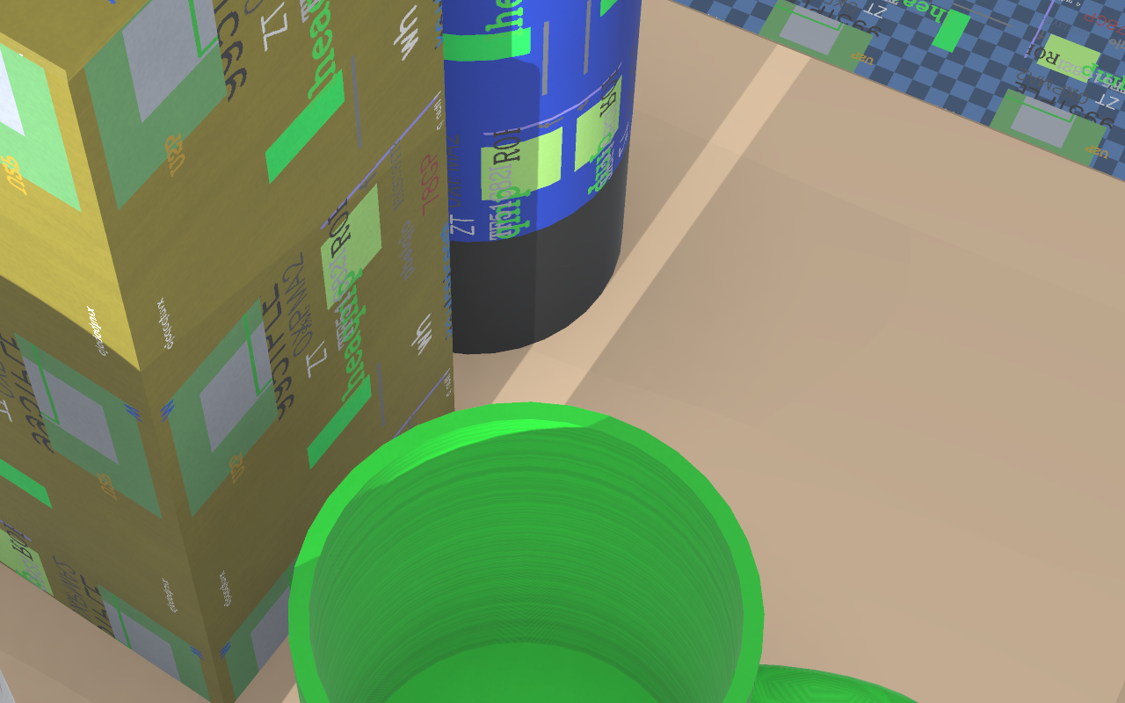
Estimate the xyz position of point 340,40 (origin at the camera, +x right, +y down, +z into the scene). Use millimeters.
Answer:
(-30, -42, 330)

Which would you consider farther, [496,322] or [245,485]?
[496,322]

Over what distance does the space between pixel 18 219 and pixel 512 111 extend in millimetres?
114

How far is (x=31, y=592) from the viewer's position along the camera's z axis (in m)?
0.444

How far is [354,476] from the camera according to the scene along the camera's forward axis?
1.181 feet

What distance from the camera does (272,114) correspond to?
1.060 ft

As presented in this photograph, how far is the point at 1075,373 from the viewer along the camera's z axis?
47.3cm

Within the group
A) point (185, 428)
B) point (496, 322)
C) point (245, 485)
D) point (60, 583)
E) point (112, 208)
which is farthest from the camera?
point (496, 322)

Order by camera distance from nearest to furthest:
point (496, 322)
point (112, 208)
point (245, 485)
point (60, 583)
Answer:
point (112, 208)
point (245, 485)
point (60, 583)
point (496, 322)

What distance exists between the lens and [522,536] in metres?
0.400

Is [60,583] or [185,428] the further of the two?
[60,583]

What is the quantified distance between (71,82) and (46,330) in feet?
0.237

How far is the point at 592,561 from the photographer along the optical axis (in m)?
0.404

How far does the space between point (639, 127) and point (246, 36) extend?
0.669 ft

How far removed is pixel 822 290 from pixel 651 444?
0.127 metres

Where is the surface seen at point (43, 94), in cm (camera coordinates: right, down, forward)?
(-6.0, -3.0, 27.9)

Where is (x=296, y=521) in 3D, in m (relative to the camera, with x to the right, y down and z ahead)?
(-0.045, 0.029, 0.413)

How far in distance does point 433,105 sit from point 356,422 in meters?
0.068

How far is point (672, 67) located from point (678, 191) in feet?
0.104

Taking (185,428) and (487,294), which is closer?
(185,428)

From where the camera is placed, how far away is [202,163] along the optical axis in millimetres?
313

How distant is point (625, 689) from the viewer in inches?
17.03

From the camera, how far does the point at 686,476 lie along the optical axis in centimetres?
36.1
